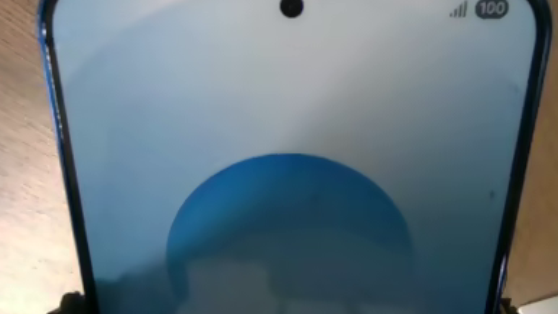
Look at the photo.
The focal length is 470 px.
Prompt: Give the pixel coordinates of a phone.
Response: (x=294, y=188)

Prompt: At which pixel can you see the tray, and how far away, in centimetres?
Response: Not visible

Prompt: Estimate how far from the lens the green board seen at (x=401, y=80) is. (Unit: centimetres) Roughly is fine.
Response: No green board visible

